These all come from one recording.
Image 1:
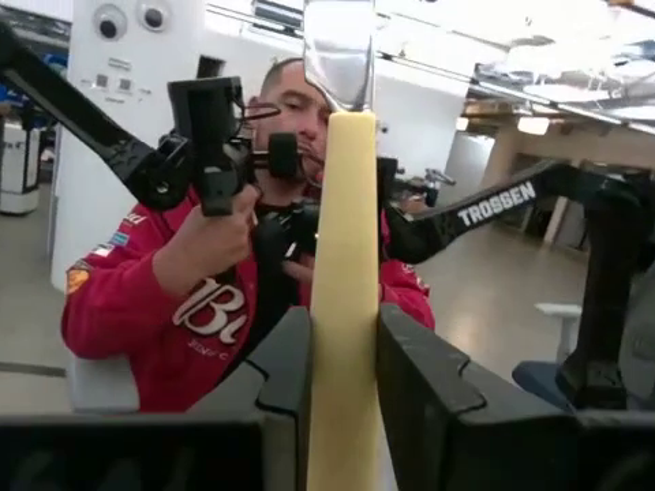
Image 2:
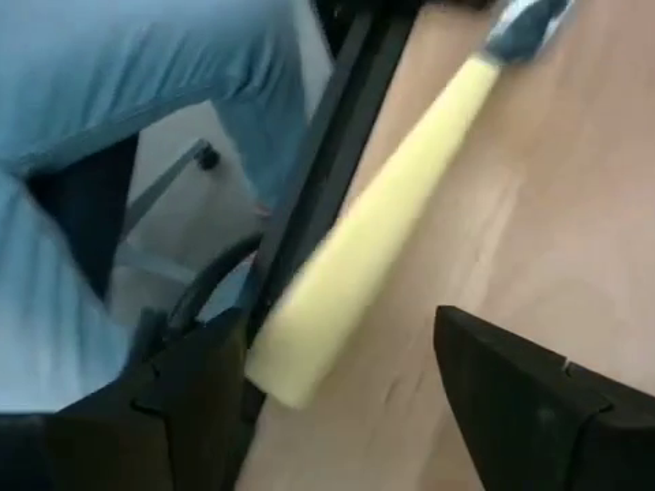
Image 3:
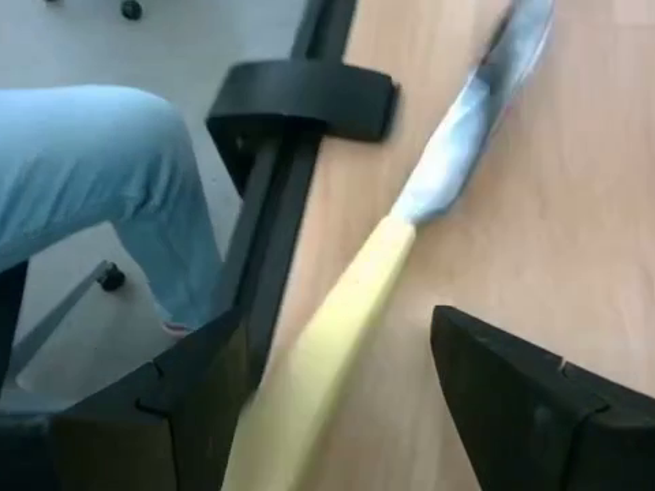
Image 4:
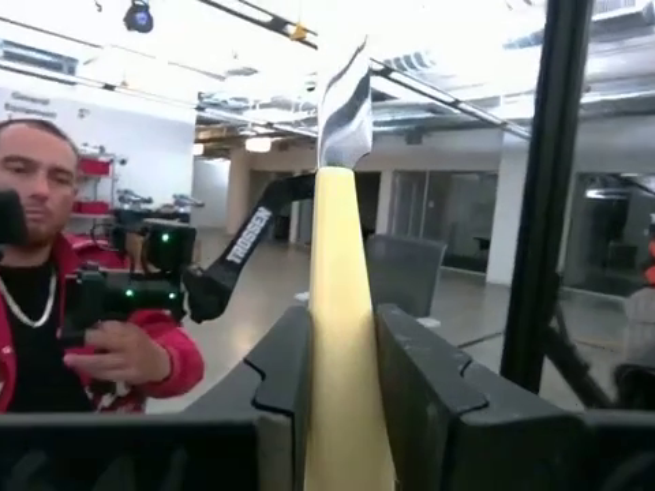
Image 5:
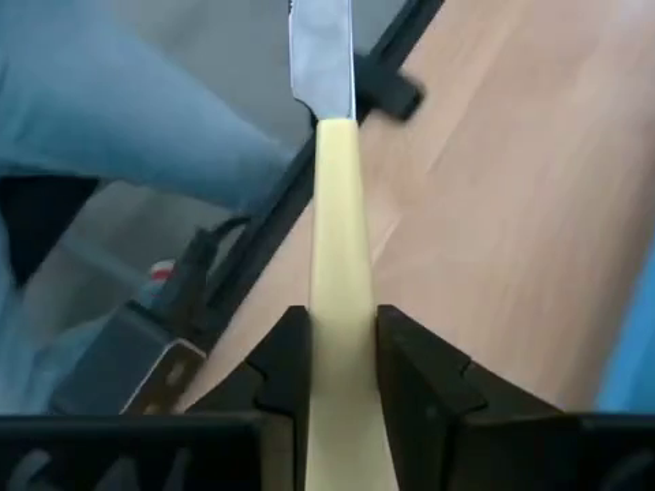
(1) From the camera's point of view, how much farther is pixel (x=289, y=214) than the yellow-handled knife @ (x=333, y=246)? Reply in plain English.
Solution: The additional distance from the camera to pixel (x=289, y=214), beyond the yellow-handled knife @ (x=333, y=246), is 10.7 centimeters.
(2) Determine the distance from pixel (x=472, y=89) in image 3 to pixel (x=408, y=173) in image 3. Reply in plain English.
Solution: The 3D distance between pixel (x=472, y=89) in image 3 and pixel (x=408, y=173) in image 3 comes to 2.9 centimeters.
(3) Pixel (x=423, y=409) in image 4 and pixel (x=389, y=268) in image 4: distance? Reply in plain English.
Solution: The 3D distance between pixel (x=423, y=409) in image 4 and pixel (x=389, y=268) in image 4 comes to 226.1 centimeters.
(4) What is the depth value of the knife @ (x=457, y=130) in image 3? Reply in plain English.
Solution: The knife @ (x=457, y=130) in image 3 has a depth from the camera of 12.1 centimeters.
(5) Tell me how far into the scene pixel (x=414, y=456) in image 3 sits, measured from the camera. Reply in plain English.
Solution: In camera coordinates, pixel (x=414, y=456) in image 3 has a depth of 9.8 centimeters.
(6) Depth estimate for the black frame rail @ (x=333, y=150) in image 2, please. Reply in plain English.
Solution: Measured from the camera, the black frame rail @ (x=333, y=150) in image 2 is 13.5 centimeters away.
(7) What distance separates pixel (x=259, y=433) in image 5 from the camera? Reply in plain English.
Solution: The distance from the camera to pixel (x=259, y=433) in image 5 is 3.6 centimeters.
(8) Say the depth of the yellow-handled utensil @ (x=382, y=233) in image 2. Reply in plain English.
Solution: The z-distance from the camera to the yellow-handled utensil @ (x=382, y=233) in image 2 is 12.0 centimeters.
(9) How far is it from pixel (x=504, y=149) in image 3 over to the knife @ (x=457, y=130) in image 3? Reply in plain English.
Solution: Measured in 3D, the distance from pixel (x=504, y=149) in image 3 to the knife @ (x=457, y=130) in image 3 is 1.9 centimeters.
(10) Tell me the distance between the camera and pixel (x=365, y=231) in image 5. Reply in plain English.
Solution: The distance from the camera to pixel (x=365, y=231) in image 5 comes out to 11.9 centimeters.
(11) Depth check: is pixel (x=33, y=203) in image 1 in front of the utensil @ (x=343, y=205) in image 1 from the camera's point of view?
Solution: nope
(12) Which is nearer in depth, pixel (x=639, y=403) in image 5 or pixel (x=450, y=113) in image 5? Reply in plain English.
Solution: Looking at pixel (x=639, y=403) in image 5 and pixel (x=450, y=113) in image 5, what sits nearer the lens is pixel (x=639, y=403) in image 5.
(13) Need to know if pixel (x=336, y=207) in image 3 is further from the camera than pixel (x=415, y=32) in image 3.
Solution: nope
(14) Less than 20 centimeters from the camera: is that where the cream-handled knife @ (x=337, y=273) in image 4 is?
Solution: yep
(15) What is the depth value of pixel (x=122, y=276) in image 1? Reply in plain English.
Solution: The estimated depth of pixel (x=122, y=276) in image 1 from the camera is 63.3 centimeters.
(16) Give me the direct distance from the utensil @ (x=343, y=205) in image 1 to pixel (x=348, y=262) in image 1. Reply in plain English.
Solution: The utensil @ (x=343, y=205) in image 1 and pixel (x=348, y=262) in image 1 are 1.5 centimeters apart.
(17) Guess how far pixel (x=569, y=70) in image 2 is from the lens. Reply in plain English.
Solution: From where the picture was taken, pixel (x=569, y=70) in image 2 is about 12.7 centimeters away.
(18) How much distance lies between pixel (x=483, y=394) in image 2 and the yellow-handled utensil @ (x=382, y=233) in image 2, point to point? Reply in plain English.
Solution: Measured point to point, pixel (x=483, y=394) in image 2 and the yellow-handled utensil @ (x=382, y=233) in image 2 are 4.9 centimeters apart.
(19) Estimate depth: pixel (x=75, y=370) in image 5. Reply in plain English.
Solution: Pixel (x=75, y=370) in image 5 appears at a camera distance of 14.2 centimeters.
